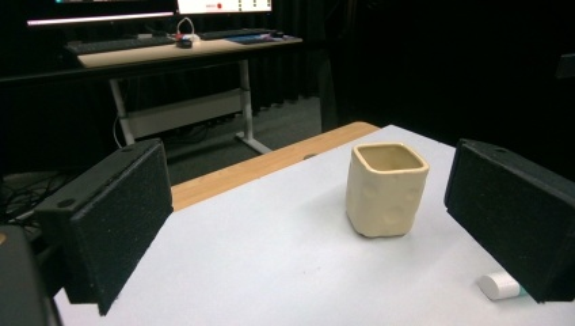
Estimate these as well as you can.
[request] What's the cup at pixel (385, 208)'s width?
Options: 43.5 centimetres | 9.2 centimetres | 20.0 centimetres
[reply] 9.2 centimetres
